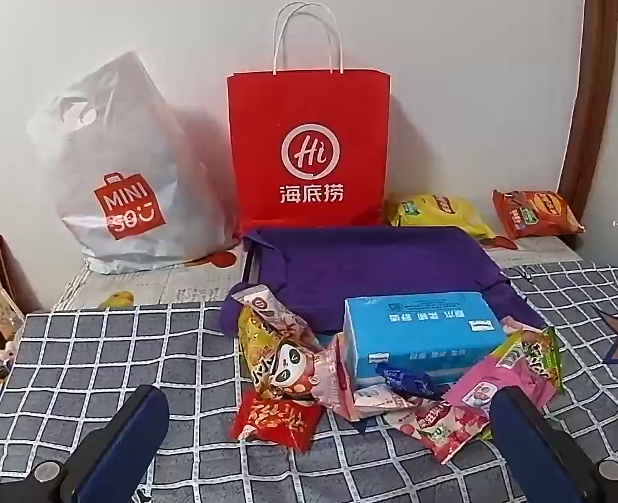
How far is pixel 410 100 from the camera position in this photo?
0.623 metres

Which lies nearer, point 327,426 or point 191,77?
point 327,426

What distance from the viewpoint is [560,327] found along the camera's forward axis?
416mm

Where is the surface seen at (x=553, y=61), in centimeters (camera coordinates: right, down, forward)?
(47.4, -38.8, 58.5)

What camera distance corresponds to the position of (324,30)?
1.800 ft

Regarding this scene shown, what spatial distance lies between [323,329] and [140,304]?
0.832ft

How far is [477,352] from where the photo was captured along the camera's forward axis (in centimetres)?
33.4

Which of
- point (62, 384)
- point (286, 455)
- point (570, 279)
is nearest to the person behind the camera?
point (286, 455)

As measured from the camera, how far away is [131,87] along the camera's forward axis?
0.417 metres

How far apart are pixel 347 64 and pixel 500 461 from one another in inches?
23.26

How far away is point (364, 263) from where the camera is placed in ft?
1.832

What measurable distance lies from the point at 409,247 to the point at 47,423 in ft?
1.796

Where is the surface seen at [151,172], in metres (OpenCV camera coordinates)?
(-0.212, -0.109, 0.484)

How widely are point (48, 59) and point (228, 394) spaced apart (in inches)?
24.64

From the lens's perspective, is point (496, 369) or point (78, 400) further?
point (78, 400)

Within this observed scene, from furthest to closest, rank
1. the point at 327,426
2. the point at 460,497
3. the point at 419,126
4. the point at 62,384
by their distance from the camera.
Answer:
the point at 419,126, the point at 62,384, the point at 327,426, the point at 460,497

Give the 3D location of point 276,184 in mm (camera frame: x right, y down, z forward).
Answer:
(-49, -100, 568)

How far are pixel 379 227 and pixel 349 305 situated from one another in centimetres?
23.7

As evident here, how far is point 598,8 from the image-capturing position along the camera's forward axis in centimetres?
48.2

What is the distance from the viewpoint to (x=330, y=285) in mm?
513

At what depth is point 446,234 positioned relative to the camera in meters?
0.592

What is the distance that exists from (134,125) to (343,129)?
0.288 metres

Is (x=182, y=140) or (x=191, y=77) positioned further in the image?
(x=191, y=77)
